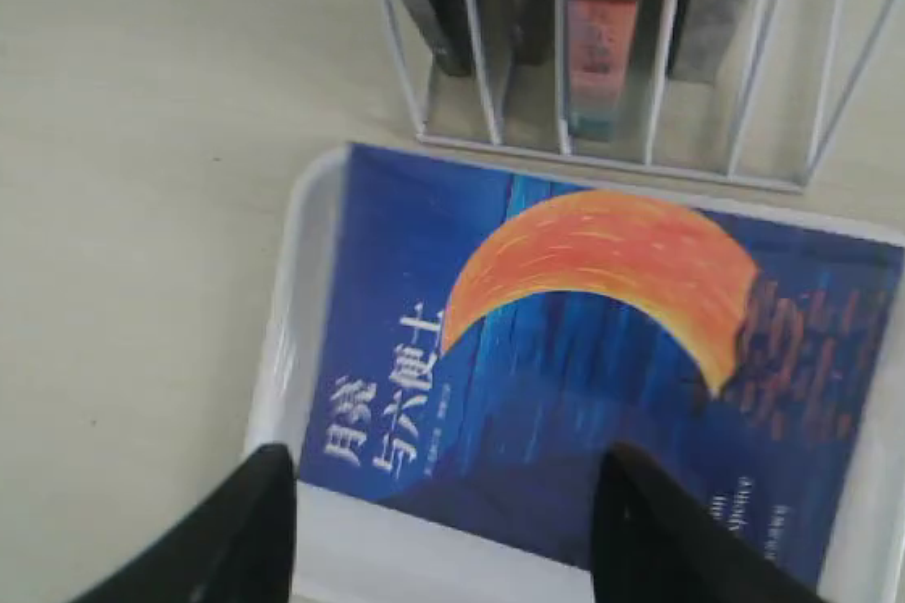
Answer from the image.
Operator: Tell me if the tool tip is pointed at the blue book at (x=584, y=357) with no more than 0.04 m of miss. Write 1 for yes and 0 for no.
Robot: 0
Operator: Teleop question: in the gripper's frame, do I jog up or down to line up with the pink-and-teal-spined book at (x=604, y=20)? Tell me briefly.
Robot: Go up.
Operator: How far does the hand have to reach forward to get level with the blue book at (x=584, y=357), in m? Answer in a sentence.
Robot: The approach depth from the fingertips to the blue book at (x=584, y=357) is about 0.187 m.
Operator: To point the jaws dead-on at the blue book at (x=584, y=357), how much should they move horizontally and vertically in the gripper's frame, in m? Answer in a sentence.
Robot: The gripper should go 0.056 m to the right and 0.065 m down.
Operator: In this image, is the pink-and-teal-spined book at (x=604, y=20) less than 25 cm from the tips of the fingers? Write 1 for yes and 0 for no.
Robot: 1
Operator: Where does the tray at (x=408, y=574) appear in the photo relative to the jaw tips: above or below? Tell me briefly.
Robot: In the photo, the tray at (x=408, y=574) is below the jaw tips.
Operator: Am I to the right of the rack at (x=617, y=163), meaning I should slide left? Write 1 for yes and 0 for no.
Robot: 0
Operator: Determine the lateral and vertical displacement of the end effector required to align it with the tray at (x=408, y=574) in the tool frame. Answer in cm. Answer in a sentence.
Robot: The gripper should go 1.6 cm to the left and 15.8 cm down.
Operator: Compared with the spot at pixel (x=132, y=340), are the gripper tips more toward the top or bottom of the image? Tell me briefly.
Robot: The gripper tips are closer to the bottom edge than the spot at pixel (x=132, y=340).
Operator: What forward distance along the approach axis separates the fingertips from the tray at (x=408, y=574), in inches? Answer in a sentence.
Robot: In the pointing direction, the distance still to close between the jaws and the tray at (x=408, y=574) is 6.8 in.
